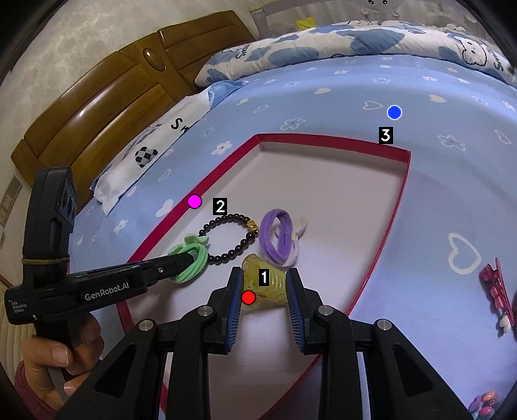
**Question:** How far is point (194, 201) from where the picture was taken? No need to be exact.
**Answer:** Estimated at 24cm.

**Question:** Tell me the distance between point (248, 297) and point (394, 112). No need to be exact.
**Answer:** About 32cm apart.

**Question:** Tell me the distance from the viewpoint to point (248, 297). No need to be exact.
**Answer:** About 12cm from the camera.

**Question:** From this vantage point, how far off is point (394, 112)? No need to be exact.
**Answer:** About 22cm from the camera.

